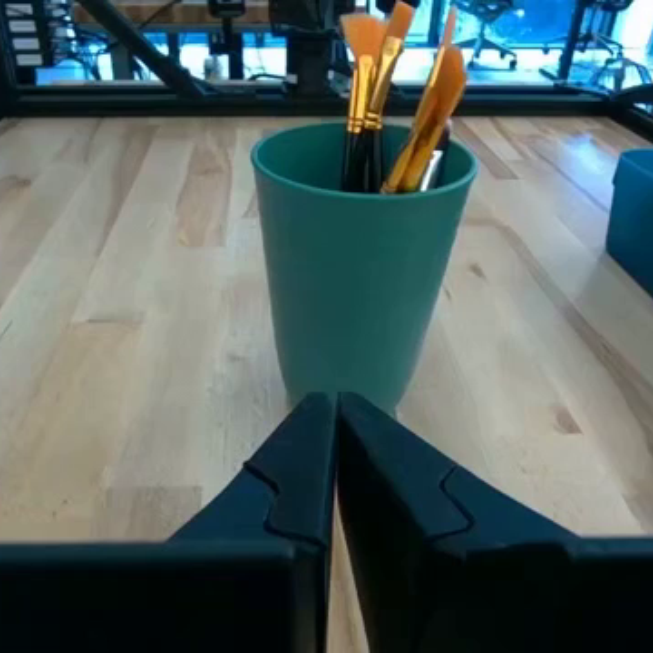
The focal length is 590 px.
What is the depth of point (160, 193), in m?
0.504
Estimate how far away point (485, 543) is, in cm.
5.6
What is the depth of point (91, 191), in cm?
50.6
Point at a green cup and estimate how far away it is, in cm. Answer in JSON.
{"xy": [358, 245], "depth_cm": 20.4}
